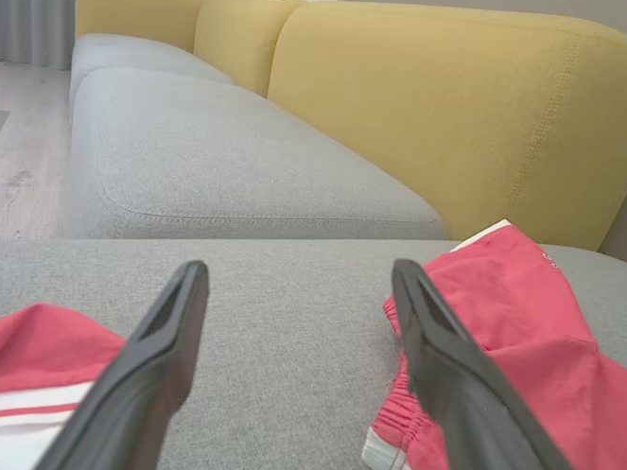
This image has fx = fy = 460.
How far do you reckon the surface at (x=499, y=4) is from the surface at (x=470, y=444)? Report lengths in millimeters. 1327
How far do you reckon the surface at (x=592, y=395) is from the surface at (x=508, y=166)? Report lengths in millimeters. 544
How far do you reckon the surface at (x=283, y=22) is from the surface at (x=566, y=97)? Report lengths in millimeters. 1147
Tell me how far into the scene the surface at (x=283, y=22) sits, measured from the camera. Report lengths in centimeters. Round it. 160
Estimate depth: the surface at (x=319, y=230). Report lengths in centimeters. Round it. 66
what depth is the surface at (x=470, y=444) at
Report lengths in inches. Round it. 3
